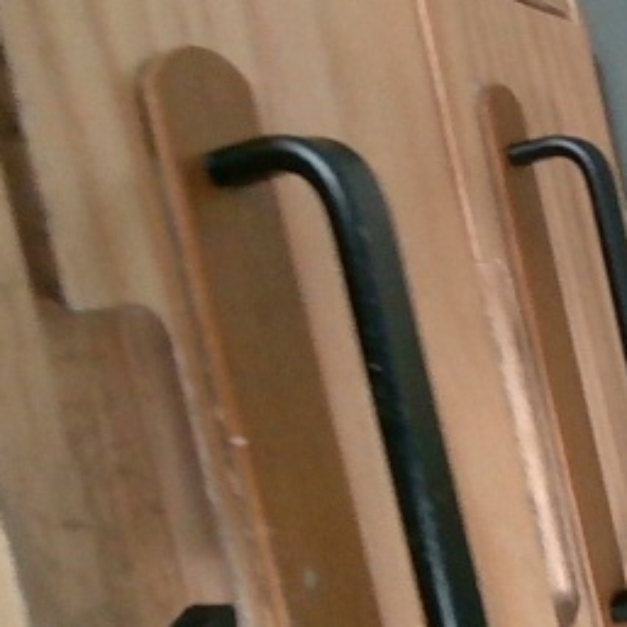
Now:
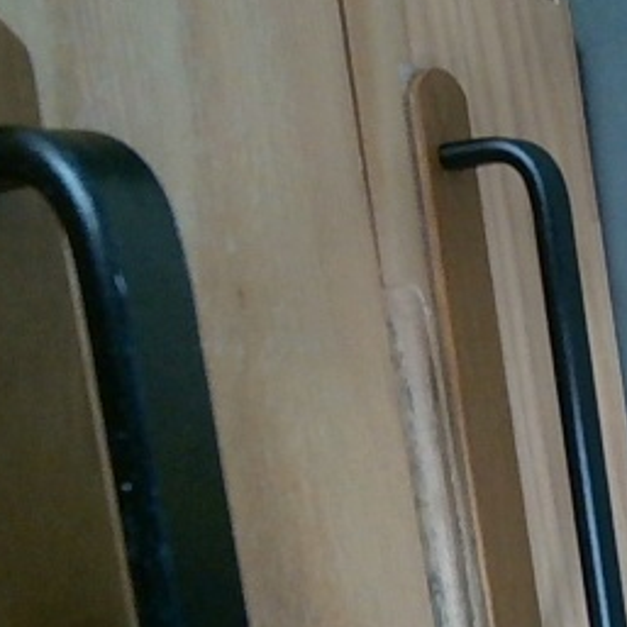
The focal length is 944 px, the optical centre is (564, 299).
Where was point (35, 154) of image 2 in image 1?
[291, 153]
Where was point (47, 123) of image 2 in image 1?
[263, 138]
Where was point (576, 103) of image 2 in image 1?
[600, 108]
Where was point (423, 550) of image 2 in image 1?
[523, 469]
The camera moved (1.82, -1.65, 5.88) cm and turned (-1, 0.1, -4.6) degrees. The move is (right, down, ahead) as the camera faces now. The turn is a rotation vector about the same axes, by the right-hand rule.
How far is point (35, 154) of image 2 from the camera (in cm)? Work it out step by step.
In image 1: (291, 153)
Lens distortion: too large to triangulate
Estimated depth ≈ 11.7 cm
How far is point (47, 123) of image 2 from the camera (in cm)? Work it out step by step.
In image 1: (263, 138)
Lens distortion: small
Corrected for the turn = (263, 138) rotated by (1, -0.1, 4.6) degrees = (275, 97)
Parallax in x = 275 - 47 = 228 px
Pixels from centre = 275 - 564 = -289 px
Depth = (focal length × move right - pixels from centre × move ahead) / parallax = (944 × 1.82 - (-289) × 5.88) / 228 = (1718.08 - (-1699.32)) / 228 = 3417.4 / 228 = 15.0 cm
